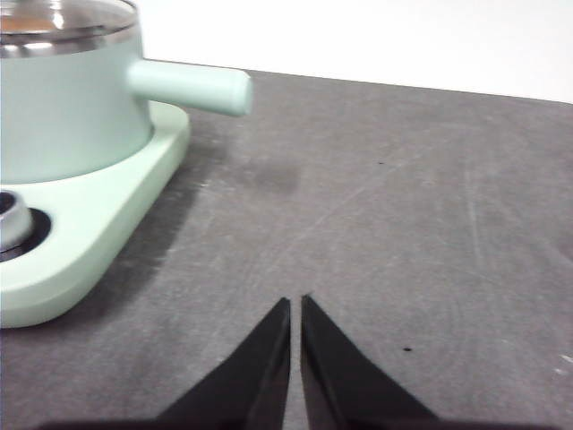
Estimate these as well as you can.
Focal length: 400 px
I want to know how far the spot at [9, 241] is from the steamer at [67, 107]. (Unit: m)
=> Approx. 0.09 meters.
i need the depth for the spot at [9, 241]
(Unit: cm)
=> Approx. 21 centimeters.
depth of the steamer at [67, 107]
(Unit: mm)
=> Approx. 251 millimeters.
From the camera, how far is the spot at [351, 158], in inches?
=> Approx. 18 inches.
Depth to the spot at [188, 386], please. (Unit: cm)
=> Approx. 22 centimeters.
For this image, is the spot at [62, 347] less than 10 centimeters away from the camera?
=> No.
